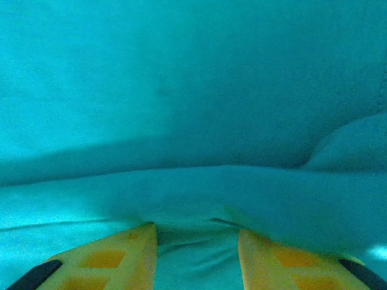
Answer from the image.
Operator: Horizontal and vertical move so the jaws point at the shirt at 193,90 (cm)? Digits only. Count right and down as positive.
Robot: -0.2, -5.3
